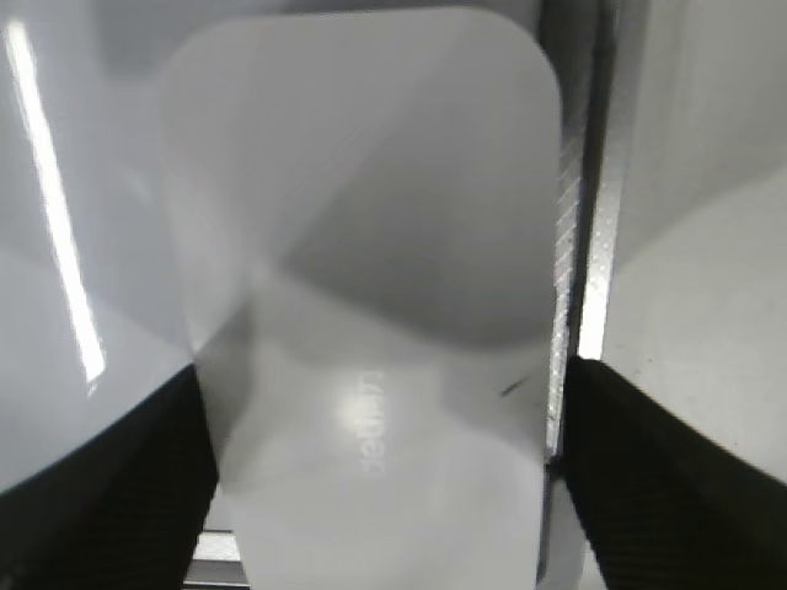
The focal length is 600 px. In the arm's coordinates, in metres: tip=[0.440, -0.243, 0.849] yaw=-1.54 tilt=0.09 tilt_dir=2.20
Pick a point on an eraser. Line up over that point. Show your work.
Eraser: at (369, 307)
Spot straight below the gripper: (390, 399)
Error right in the picture ≈ -0.003 m
Error up in the picture ≈ 0.026 m
Picture right, in the arm's axes = (cos(yaw), sin(yaw)) = (cos(-1.54), sin(-1.54)) = (0.031, -1.000)
Picture up, in the arm's axes = (-sin(yaw), cos(yaw)) = (1.000, 0.031)
Move = error right * picture right + error up * picture up = -0.003 * (0.031, -1.000) + 0.026 * (1.000, 0.031) = (0.026, 0.004) m
New position = tip + move = (0.440, -0.243) + (0.026, 0.004) = (0.466, -0.239) m
Distance to move = sqrt(0.026^2 + 0.004^2) = 0.026 m
Lined up already (within 0.02 m)? 0.026 >= 0.02, so no
